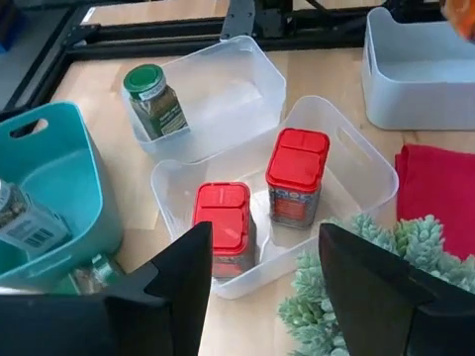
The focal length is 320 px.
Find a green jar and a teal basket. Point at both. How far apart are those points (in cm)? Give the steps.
Green jar: at (152, 99), depth ≈ 34.5 cm
Teal basket: at (71, 169), depth ≈ 43.2 cm
Gap in the image plane ≈ 15.0 cm
Depth gap = 43.2 - 34.5 = 8.7 cm
Straight-line distance = √(gap in the image plane² + depth gap²) = √(15.0² + 8.7²) = 17.3 cm
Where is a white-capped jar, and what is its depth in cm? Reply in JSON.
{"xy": [0, 210], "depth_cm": 29.2}
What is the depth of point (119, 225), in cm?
34.6
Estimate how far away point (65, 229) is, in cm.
36.7
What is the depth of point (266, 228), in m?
0.345
